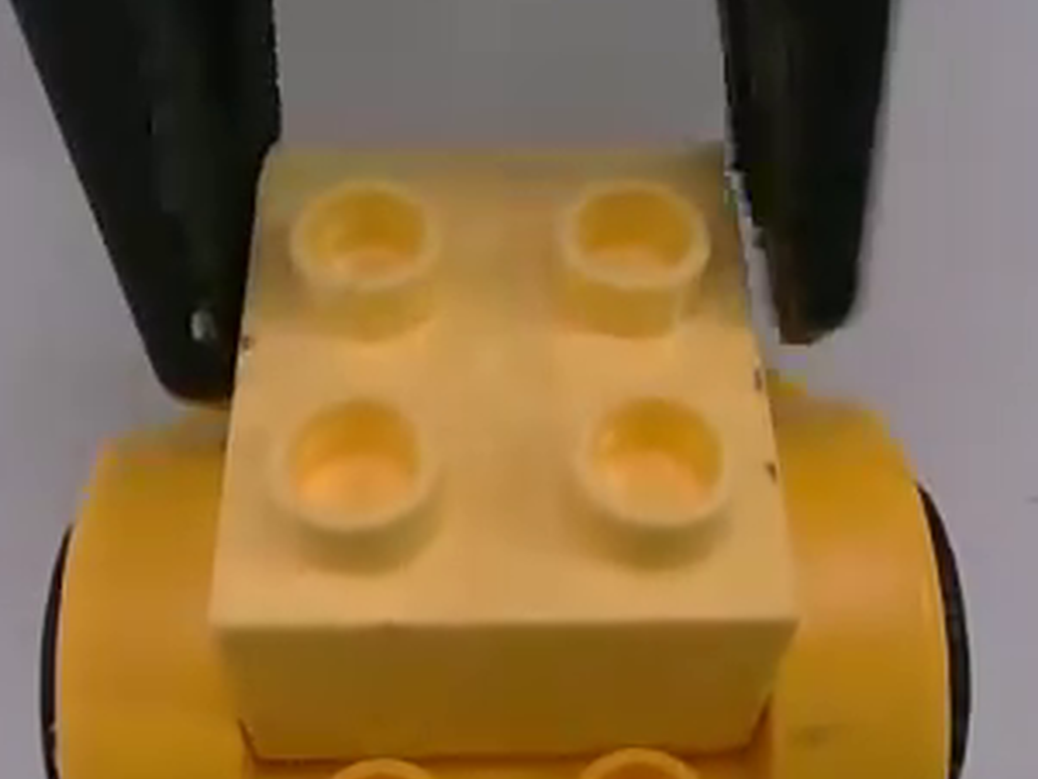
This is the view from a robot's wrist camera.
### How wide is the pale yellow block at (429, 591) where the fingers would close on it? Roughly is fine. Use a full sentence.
The estimated width of the pale yellow block at (429, 591) is 32 millimetres.

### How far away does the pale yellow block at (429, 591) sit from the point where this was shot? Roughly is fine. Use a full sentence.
The pale yellow block at (429, 591) sits 74 millimetres from the camera.

